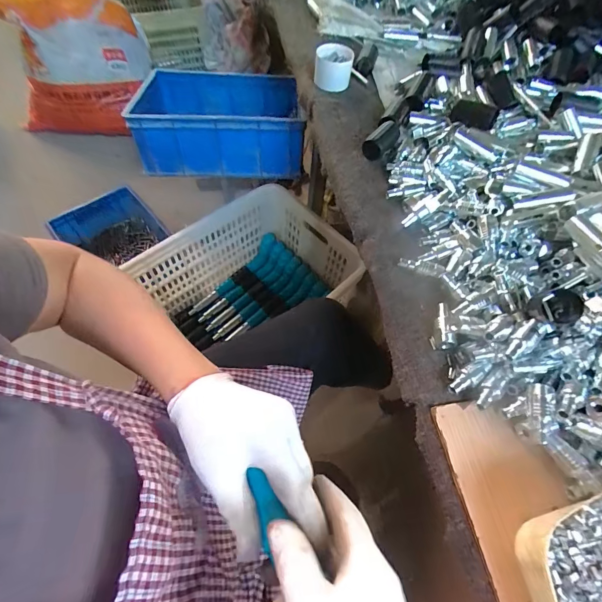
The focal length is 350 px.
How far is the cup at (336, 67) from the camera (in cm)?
61.6
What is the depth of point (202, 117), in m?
0.766
